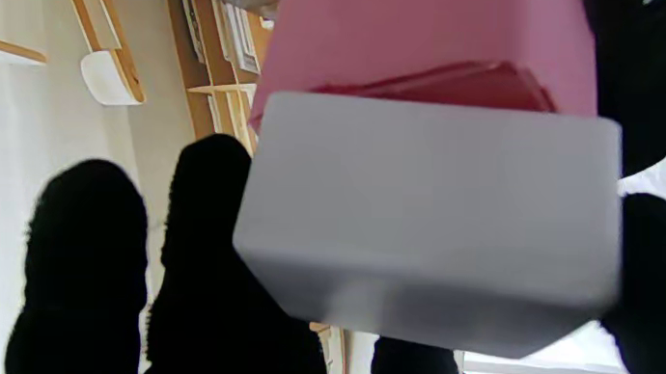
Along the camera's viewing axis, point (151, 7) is 480mm out.
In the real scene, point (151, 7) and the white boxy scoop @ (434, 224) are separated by 473mm, point to point.
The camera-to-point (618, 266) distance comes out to 77mm.
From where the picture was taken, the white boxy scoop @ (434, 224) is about 81mm away.
